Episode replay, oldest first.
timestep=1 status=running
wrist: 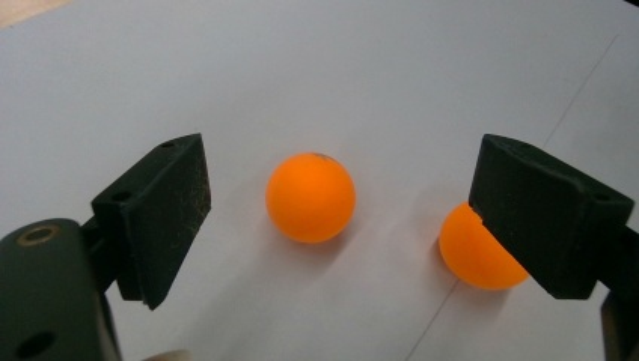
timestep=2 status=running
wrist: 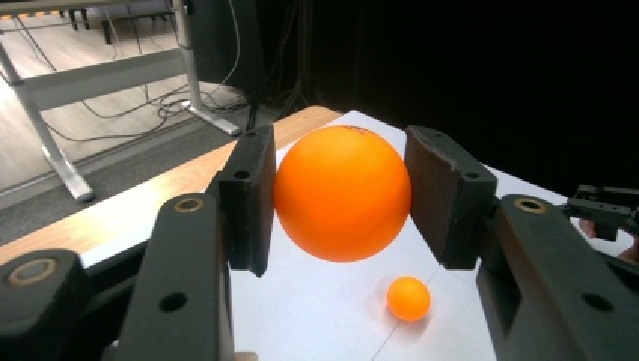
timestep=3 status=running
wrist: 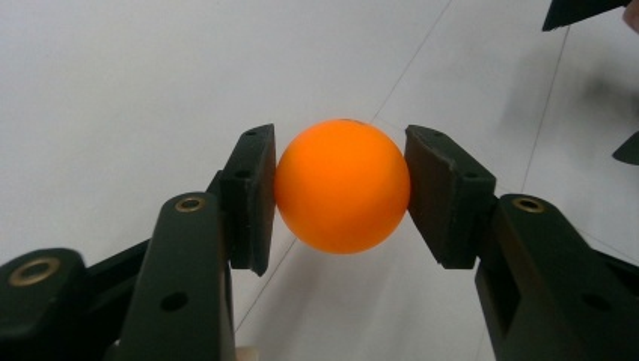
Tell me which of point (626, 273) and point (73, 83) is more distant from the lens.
Point (73, 83).
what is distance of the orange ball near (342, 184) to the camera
3.1 inches.
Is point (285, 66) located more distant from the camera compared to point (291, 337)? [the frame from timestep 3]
Yes.
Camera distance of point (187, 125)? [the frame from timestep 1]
7.1 inches.
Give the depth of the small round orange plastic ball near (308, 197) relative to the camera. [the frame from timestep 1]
5.1 inches.
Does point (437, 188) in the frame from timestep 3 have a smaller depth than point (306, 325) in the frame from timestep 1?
Yes.
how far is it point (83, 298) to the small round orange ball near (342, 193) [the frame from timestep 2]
2.4 inches.
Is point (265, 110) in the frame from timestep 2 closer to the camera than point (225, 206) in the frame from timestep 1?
No.
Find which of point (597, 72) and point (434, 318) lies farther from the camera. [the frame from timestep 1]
Point (597, 72).
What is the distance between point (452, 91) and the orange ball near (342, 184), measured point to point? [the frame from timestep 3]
6.6 inches.
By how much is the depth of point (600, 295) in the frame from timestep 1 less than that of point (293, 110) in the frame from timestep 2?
60.6 inches.
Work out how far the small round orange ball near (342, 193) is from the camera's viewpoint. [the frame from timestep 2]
3.6 inches.
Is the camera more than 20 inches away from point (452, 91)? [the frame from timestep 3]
No.
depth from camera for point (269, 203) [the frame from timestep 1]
5.4 inches.
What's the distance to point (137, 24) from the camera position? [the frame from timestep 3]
7.7 inches.
